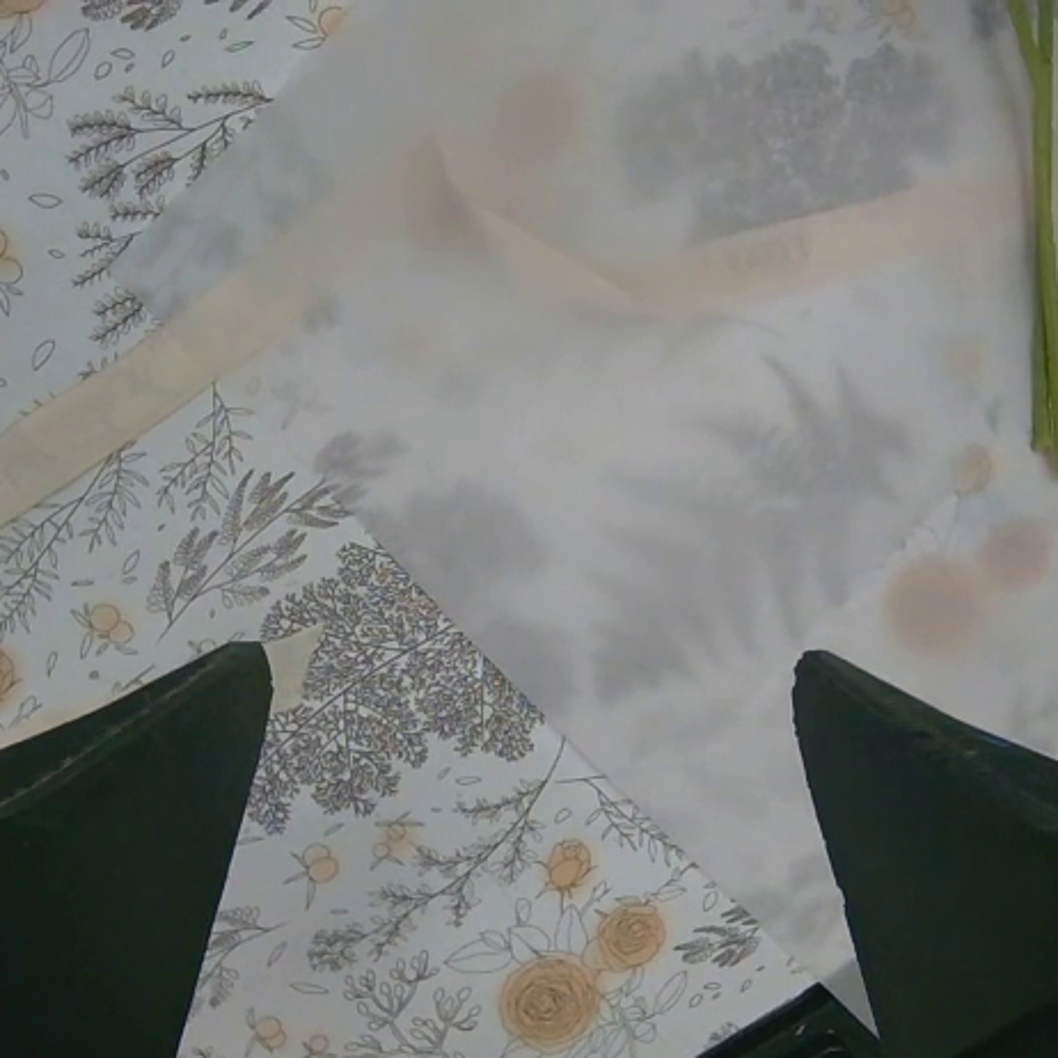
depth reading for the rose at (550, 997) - 13.8 inches
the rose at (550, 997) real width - 1.5 inches
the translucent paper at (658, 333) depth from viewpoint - 12.9 inches
